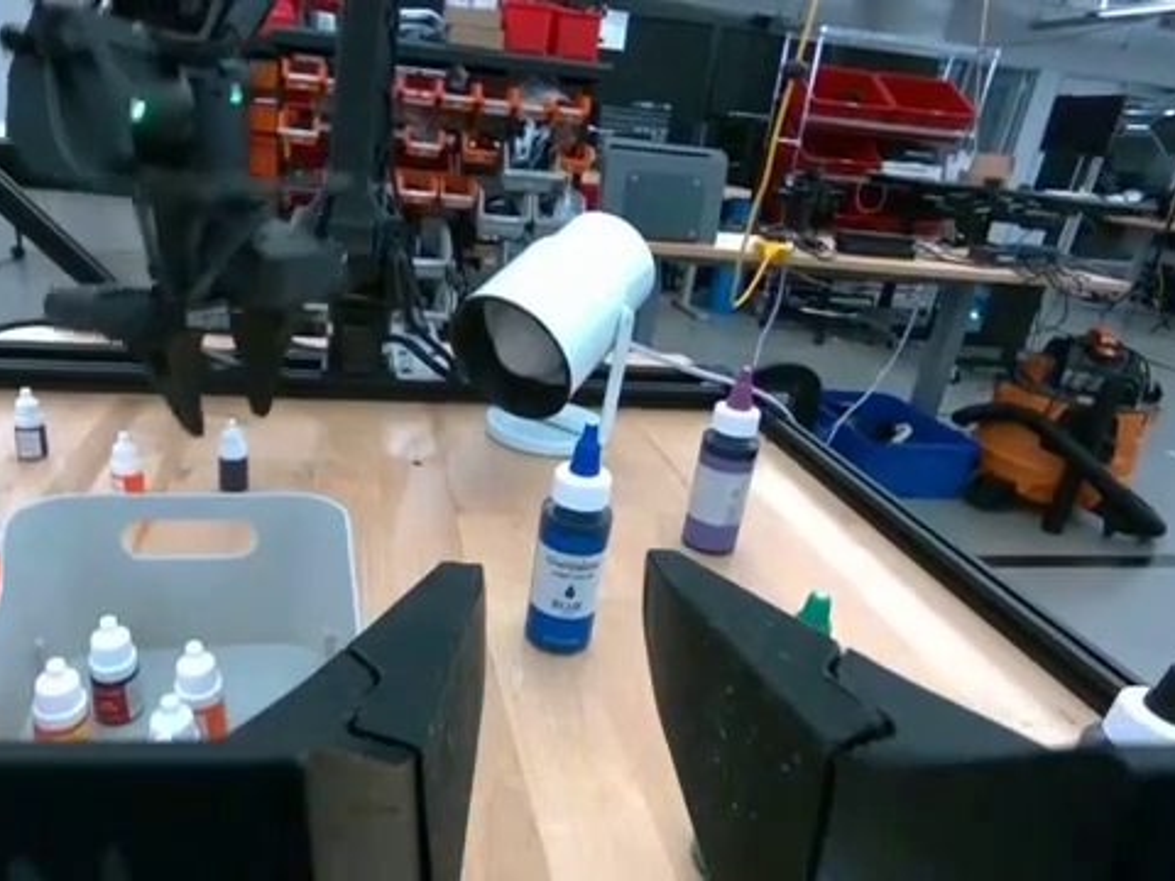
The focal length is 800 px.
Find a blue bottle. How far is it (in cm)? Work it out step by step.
Pixel: (574, 517)
Edges: (538, 532), (608, 543)
Size in the image = √((608 − 538)² + (543 − 532)²) = 71 px
Actual size ≈ 3.3 cm
Distance = focal length × actual size ÷ size in the image = 800 × 3.3 ÷ 71 = 37.2 cm
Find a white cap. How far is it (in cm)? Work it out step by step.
Pixel: (111, 649)
Edges: (112, 617), (112, 681)
Size in the image = 681 − 617 = 64 px
Actual size ≈ 2.4 cm
Distance = focal length × actual size ÷ size in the image = 800 × 2.4 ÷ 64 = 30.0 cm
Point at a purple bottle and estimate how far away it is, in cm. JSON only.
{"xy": [725, 461], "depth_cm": 46.0}
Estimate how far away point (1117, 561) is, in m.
2.131
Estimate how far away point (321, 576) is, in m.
0.355
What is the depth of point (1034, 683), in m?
0.392
